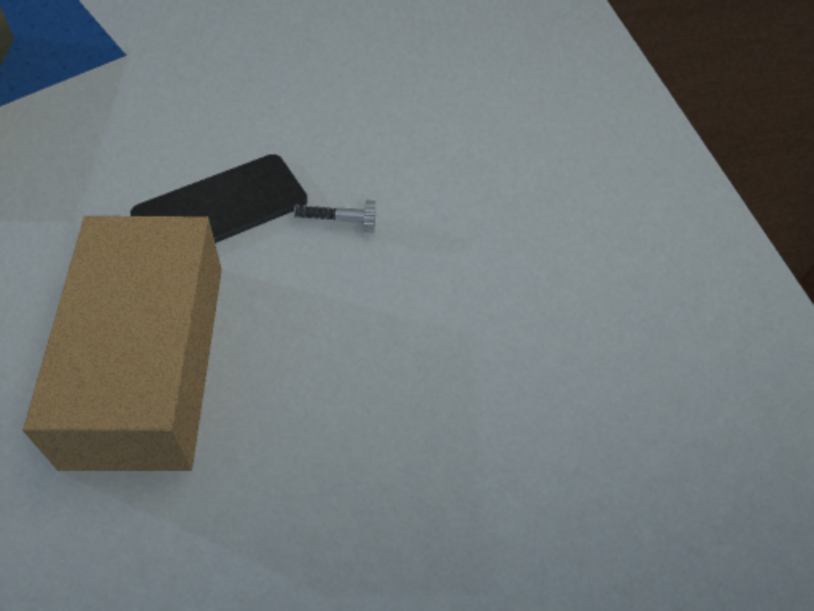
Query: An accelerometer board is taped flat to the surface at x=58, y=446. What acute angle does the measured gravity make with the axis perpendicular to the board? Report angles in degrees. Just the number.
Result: 90
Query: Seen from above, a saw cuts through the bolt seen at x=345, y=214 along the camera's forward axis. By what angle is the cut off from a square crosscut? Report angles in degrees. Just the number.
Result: 3
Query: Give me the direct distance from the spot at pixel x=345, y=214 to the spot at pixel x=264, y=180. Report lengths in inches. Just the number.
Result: 3.6
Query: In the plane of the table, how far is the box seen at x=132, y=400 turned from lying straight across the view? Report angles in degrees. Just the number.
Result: 89
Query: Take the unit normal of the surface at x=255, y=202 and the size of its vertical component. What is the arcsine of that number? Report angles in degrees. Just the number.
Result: 90
